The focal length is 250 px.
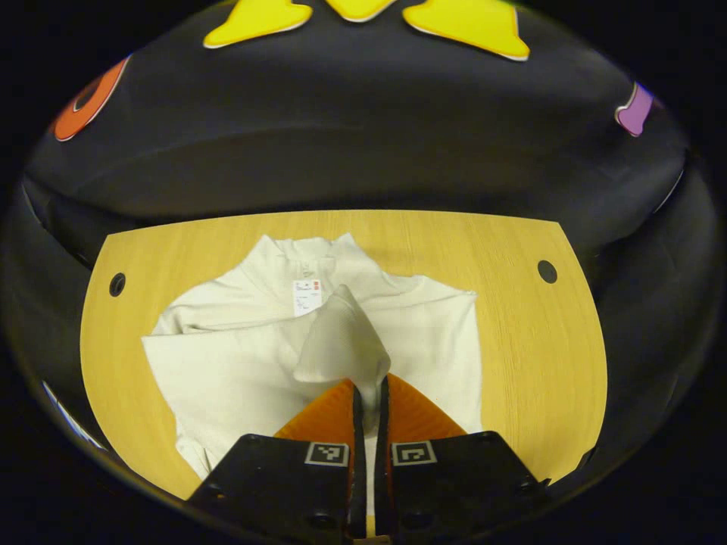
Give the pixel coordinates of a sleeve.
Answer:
[344,341]

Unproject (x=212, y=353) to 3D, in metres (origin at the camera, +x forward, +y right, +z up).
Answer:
(0.255, -0.198, -0.117)

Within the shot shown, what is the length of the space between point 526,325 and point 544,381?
0.11m

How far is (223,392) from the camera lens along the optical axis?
228mm

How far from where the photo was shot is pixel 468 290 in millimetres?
322

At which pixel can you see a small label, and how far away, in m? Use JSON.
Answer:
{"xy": [307, 297], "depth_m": 0.299}

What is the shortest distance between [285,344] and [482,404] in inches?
10.27

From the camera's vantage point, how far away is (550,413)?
8.64 inches

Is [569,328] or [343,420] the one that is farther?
[569,328]

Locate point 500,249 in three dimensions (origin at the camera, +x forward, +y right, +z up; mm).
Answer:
(362, 232, 46)

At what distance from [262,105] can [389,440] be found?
34.1 centimetres

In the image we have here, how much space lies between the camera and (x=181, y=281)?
315 millimetres

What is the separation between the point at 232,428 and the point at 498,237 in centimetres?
52.1

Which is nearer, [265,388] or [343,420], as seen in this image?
[343,420]

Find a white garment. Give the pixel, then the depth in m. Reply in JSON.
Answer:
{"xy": [254, 356], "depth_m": 0.259}

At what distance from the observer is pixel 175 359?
9.62 inches

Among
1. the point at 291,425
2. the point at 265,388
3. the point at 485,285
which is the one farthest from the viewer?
the point at 485,285

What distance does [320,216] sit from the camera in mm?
382

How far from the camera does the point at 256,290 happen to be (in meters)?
0.30

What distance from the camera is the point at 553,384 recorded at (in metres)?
0.25

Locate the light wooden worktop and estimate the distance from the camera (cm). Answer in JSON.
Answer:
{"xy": [535, 356], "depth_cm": 27.1}
